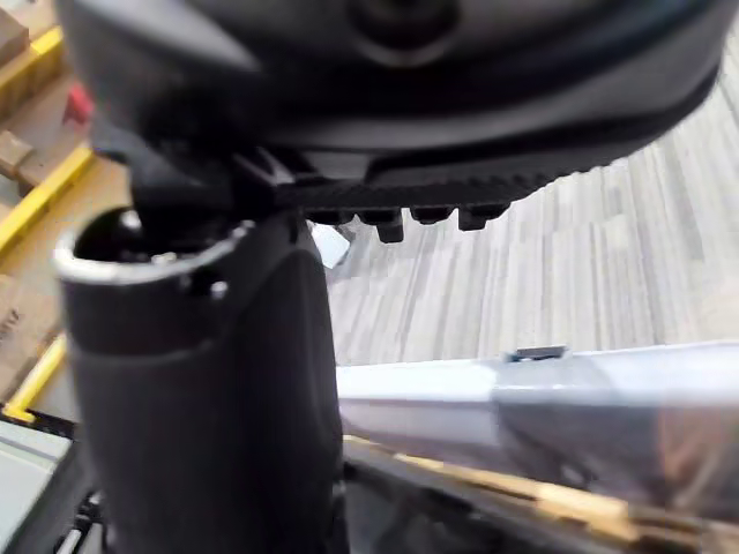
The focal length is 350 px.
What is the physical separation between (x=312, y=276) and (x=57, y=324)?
204.2 centimetres

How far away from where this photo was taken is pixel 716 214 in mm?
627

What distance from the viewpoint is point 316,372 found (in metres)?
0.069

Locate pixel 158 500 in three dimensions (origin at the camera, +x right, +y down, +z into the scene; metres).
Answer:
(-0.031, 0.030, 0.049)

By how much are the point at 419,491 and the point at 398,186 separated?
0.296 feet

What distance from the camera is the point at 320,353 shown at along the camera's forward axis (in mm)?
71

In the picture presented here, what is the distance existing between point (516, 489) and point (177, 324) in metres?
0.110

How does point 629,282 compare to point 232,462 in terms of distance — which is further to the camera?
point 629,282

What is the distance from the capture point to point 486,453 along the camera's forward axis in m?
0.145

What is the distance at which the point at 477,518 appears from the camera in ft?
0.302

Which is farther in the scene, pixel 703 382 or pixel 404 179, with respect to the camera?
pixel 703 382

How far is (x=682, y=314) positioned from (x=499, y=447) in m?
0.651

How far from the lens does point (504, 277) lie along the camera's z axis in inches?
33.84

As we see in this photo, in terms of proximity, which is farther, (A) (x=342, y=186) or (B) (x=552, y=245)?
(B) (x=552, y=245)

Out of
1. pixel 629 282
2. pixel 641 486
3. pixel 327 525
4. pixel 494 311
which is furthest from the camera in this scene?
pixel 494 311

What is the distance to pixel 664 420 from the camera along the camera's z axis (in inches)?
4.53

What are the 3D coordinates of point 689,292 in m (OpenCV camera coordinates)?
(0.536, 0.011, 0.603)

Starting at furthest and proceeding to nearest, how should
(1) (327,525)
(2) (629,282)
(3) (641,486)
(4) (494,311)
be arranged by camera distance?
(4) (494,311) > (2) (629,282) > (3) (641,486) > (1) (327,525)

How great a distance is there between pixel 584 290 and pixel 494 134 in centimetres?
78.6

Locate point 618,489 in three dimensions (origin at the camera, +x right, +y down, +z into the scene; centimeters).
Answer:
(8.5, 7.2, 12.4)

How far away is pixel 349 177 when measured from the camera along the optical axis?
61mm

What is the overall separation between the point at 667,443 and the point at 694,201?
2.531ft

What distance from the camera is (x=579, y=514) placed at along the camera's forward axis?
0.093 meters
